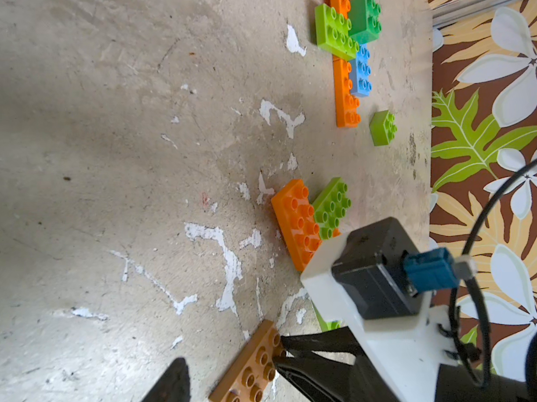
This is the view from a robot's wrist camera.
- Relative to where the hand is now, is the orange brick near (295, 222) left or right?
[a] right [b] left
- a
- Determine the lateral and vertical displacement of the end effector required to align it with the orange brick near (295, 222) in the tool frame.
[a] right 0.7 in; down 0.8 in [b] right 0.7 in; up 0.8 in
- a
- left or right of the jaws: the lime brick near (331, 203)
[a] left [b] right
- b
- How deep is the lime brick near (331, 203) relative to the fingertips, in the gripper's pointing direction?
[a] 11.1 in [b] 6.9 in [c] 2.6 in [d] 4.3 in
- b
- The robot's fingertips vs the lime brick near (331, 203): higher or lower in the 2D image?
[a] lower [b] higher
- a
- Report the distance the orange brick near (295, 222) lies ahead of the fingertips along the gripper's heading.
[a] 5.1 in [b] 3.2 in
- a
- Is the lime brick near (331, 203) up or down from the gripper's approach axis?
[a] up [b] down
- b
